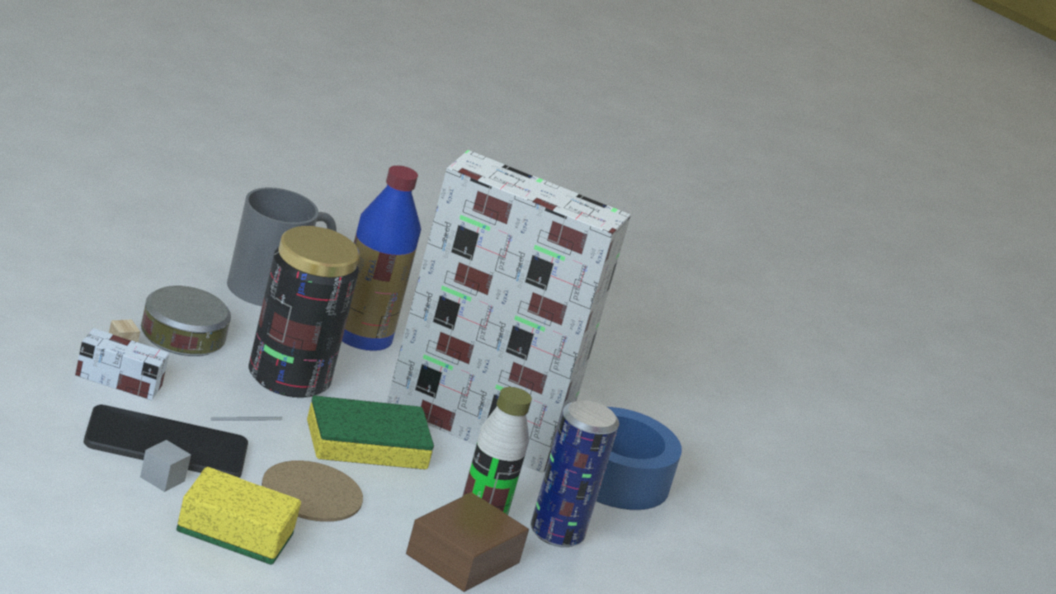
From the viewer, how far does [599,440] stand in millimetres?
2736

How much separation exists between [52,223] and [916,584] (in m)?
0.96

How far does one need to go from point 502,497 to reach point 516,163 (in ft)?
2.65

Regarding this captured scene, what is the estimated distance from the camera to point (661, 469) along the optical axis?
113.01 inches

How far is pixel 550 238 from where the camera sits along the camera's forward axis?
2.80 m

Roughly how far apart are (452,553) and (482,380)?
0.25 meters

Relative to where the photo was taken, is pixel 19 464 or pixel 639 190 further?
pixel 639 190

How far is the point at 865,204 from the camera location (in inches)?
143.20

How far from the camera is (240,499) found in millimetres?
2662

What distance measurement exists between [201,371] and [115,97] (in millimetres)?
584

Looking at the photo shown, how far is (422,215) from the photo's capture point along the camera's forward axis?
3.32m

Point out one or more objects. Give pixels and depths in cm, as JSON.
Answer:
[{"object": "bottle", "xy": [501, 450], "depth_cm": 273.8}]

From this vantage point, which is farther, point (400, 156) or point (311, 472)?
point (400, 156)

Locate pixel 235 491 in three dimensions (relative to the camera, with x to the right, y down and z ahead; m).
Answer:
(-0.260, 0.173, 2.671)

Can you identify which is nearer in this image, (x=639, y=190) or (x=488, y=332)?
(x=488, y=332)

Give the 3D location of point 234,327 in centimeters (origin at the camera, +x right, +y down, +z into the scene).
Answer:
(-29.3, 3.1, 300.3)

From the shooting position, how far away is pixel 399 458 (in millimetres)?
2840

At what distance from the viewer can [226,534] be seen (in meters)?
2.65
